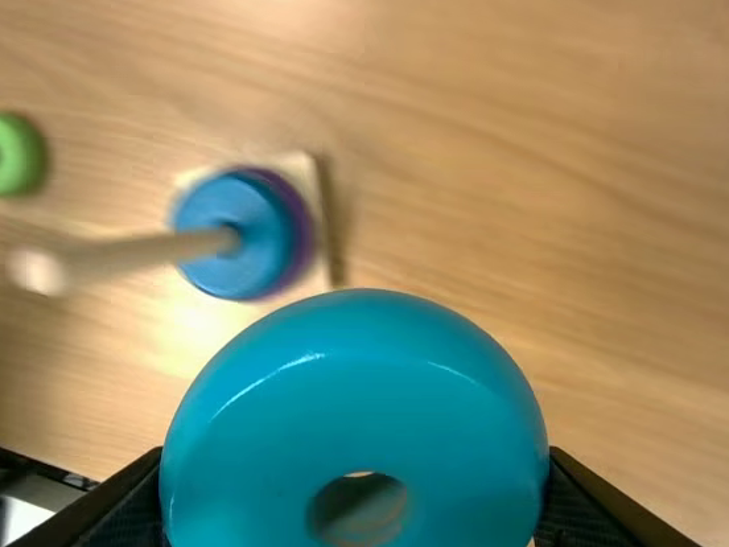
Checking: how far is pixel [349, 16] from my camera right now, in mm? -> 298 millimetres
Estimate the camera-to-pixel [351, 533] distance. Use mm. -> 85 millimetres
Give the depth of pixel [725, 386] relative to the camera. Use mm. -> 300 millimetres
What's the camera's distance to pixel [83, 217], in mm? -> 338 millimetres
